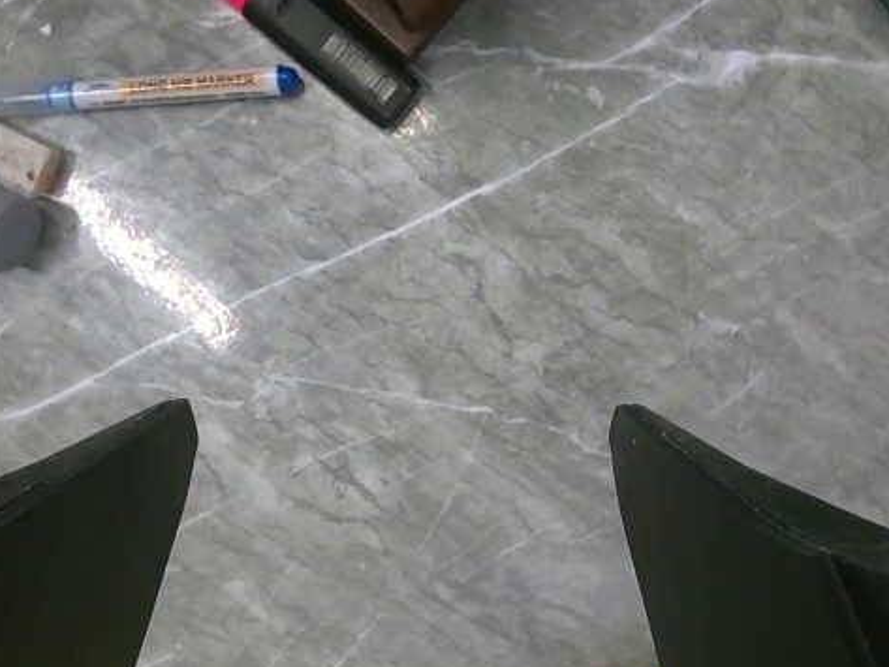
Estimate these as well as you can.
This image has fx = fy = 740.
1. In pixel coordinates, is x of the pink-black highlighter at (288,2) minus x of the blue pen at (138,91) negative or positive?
positive
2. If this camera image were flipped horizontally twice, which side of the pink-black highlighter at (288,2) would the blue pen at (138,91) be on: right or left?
left
